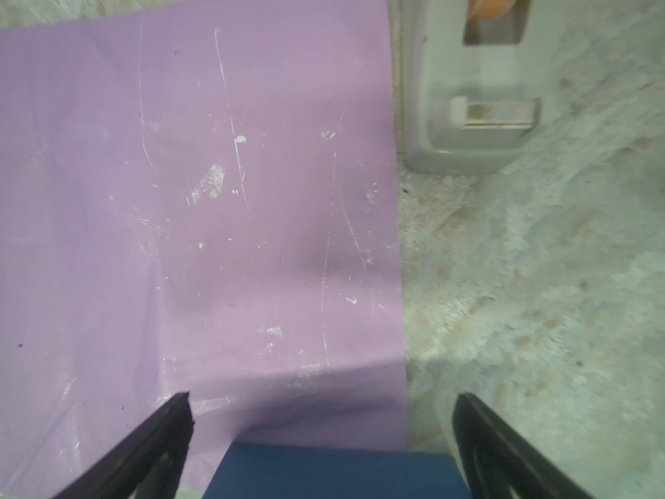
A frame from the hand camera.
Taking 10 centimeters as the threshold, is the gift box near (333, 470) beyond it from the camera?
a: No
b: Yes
b
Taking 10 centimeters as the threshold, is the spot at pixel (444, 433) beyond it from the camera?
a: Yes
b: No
a
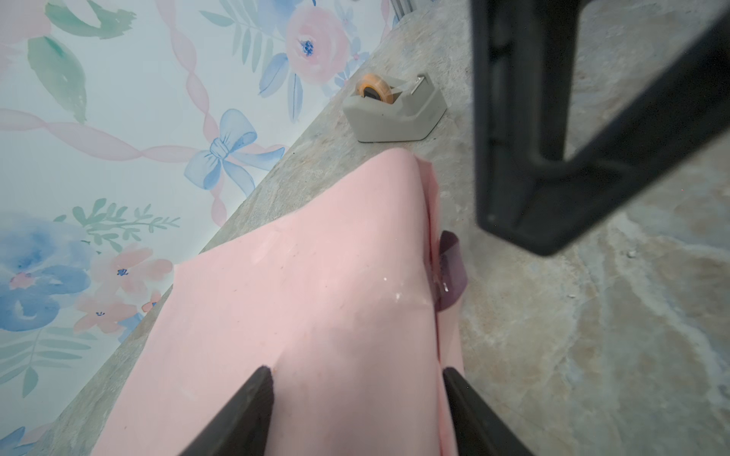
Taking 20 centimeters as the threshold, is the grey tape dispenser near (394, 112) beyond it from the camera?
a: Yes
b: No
a
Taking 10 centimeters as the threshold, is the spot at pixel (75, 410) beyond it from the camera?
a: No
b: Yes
b
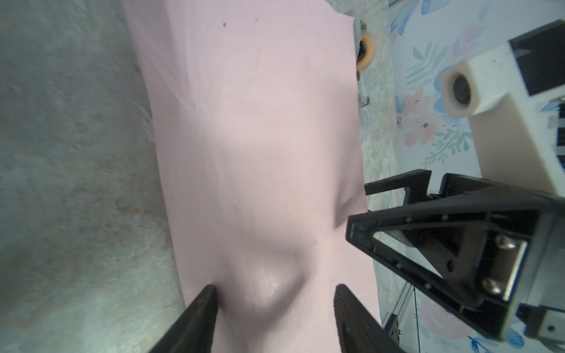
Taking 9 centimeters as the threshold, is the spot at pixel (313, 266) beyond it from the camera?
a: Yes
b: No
a
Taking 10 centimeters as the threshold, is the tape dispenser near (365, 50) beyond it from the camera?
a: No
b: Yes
b
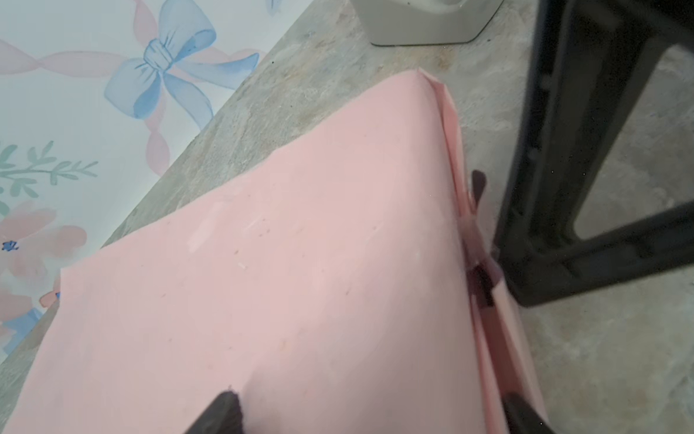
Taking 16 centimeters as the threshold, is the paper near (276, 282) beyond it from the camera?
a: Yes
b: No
b
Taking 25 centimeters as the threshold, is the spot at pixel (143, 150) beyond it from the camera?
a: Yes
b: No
a
